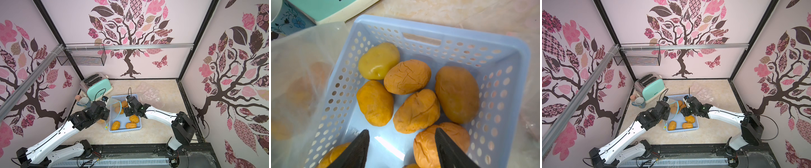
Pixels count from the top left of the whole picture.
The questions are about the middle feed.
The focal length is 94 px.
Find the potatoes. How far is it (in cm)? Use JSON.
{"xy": [407, 77], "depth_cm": 15.8}
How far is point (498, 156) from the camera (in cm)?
10.0
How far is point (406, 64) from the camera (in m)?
0.166
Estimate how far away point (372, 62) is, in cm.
18.6
